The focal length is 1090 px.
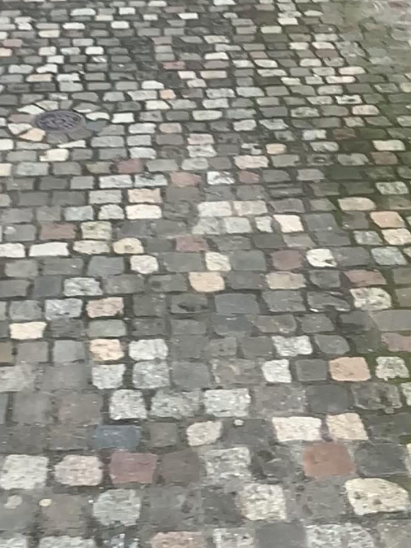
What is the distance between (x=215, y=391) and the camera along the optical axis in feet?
8.23

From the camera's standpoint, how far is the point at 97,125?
371cm

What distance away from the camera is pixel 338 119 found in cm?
378

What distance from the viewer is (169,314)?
2.76 meters

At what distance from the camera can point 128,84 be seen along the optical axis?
4019 mm

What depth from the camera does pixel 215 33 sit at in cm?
447

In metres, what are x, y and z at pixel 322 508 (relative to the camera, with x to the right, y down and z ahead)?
(0.22, 0.45, 2.20)

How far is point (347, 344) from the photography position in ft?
8.73

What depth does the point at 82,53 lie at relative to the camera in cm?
425

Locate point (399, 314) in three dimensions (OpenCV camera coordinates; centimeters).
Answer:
(48, 10, 277)

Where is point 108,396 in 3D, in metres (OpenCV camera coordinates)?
(-0.22, 0.27, 2.48)

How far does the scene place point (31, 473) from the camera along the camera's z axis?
2.26 m
